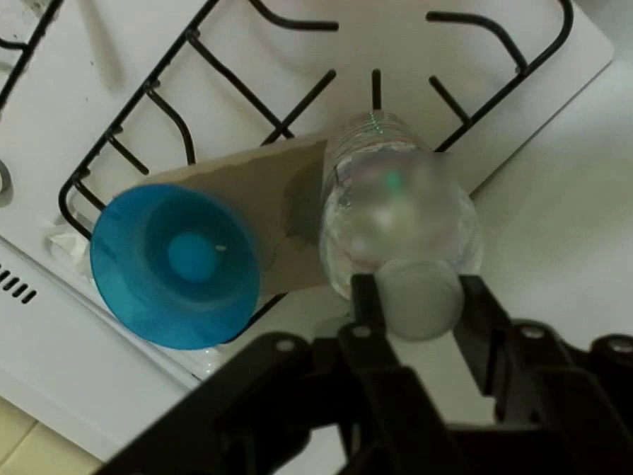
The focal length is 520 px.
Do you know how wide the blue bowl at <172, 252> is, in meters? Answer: about 0.120 meters
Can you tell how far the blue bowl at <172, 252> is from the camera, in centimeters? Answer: about 39.8 centimeters
